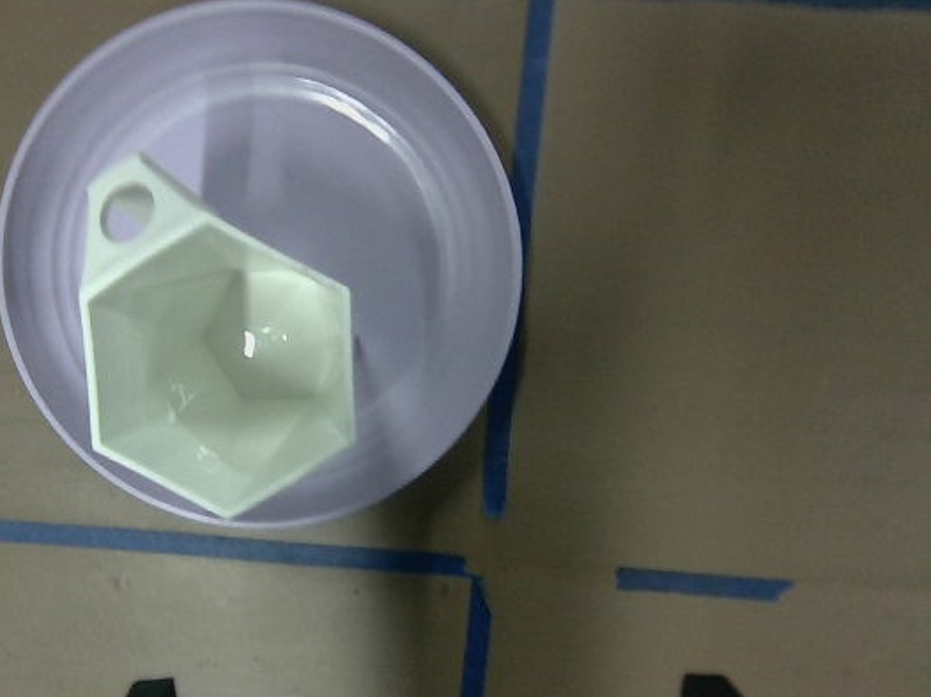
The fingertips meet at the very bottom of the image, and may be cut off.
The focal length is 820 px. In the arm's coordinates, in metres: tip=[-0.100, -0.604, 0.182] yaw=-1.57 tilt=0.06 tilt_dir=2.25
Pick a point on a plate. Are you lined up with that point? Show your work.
Plate: pixel (323, 138)
Spot straight below the gripper: (421, 480)
Offset right in the image ≈ -0.038 m
Offset up in the image ≈ 0.131 m
Image right, in the arm's axes = (cos(yaw), sin(yaw)) = (cos(-1.57), sin(-1.57)) = (0.001, -1.000)
Image up, in the arm's axes = (-sin(yaw), cos(yaw)) = (1.000, 0.001)
Move = offset right · image right + offset up · image up = -0.038 · (0.001, -1.000) + 0.131 · (1.000, 0.001) = (0.131, 0.038) m
Target = tip + move = (-0.100, -0.604) + (0.131, 0.038) = (0.031, -0.566) m
Length of the move = √(0.131² + 0.038²) = 0.136 m
Lined up (within 0.02 m)? 0.136 ≥ 0.02, so no
